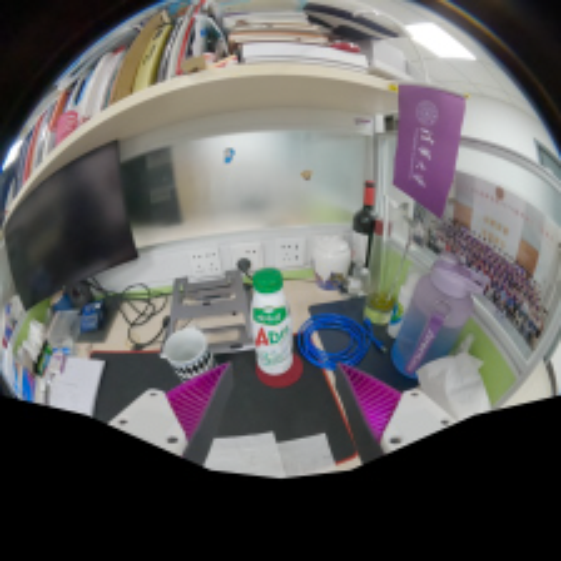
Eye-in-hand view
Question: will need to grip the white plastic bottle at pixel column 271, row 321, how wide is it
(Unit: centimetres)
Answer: Something like 4.8 centimetres.

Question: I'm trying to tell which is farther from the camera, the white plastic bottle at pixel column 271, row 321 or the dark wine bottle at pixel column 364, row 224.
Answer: the dark wine bottle

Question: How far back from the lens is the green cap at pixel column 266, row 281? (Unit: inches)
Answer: Its depth is about 10.7 inches.

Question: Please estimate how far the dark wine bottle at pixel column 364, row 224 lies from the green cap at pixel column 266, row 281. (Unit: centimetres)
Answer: approx 36.7 centimetres

